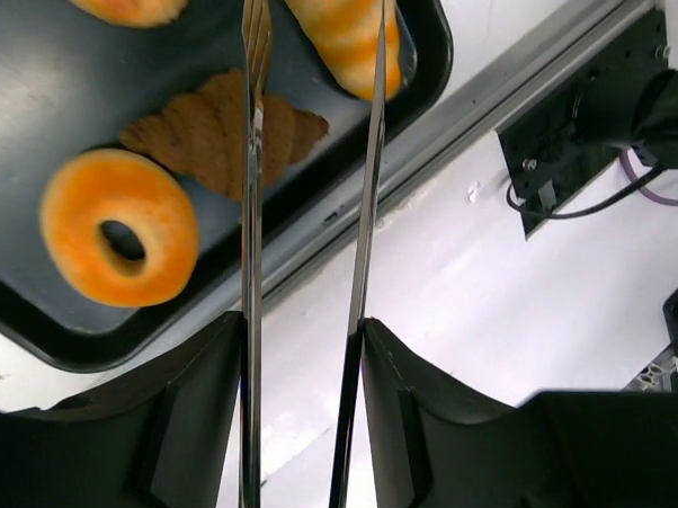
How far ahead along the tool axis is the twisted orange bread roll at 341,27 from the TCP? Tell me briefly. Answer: Around 7.7 in to go.
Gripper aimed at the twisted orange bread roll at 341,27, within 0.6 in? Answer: no
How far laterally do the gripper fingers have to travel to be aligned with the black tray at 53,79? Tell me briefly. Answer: Should be 5.4 in left.
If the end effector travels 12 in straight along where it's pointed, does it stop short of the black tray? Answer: no
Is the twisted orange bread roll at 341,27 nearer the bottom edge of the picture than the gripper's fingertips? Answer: No.
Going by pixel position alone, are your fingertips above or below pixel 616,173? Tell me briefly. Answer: In the picture, the fingertips are below pixel 616,173.
